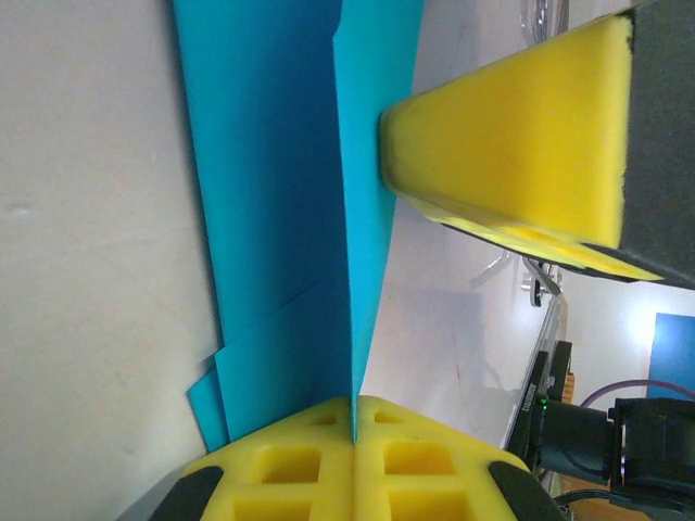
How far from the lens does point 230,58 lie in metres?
0.062

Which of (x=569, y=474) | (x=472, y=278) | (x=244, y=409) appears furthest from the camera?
(x=569, y=474)

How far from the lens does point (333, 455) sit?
67 mm

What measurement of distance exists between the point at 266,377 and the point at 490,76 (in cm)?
6.3

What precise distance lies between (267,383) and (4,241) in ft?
0.149

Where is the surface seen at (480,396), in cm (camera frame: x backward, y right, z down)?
(-24.2, 7.5, 7.8)

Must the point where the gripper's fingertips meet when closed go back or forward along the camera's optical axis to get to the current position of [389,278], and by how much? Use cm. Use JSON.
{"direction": "forward", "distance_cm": 3.5}

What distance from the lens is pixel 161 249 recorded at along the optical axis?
0.062 meters

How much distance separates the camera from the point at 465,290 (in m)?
0.200

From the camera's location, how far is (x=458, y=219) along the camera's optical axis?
90 millimetres

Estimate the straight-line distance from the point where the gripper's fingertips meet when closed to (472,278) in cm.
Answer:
13.3

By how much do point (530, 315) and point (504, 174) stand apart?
35.6 cm

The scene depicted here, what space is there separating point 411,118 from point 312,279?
33 millimetres

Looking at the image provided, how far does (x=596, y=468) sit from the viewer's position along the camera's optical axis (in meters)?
0.351

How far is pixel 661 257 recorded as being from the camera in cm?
7.0

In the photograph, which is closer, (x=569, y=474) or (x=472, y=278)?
(x=472, y=278)

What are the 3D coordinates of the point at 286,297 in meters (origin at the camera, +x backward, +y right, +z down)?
(-0.076, -0.011, 0.007)

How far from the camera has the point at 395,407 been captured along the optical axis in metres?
0.083

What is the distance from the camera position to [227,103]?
0.063 metres

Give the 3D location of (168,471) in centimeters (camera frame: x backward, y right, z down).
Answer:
(-6.6, -2.8, 3.3)

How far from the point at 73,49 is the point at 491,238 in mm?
86

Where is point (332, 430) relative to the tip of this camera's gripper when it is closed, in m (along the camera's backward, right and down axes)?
(0.019, -0.004, -0.005)

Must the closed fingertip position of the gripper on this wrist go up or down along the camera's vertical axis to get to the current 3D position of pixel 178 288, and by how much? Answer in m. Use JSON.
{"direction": "up", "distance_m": 0.031}

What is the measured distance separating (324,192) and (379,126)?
1.8 centimetres

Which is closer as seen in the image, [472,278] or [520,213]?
[520,213]

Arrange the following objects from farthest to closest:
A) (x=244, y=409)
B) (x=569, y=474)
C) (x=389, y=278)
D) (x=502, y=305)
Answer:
(x=569, y=474)
(x=502, y=305)
(x=389, y=278)
(x=244, y=409)

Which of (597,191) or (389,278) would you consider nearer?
(597,191)
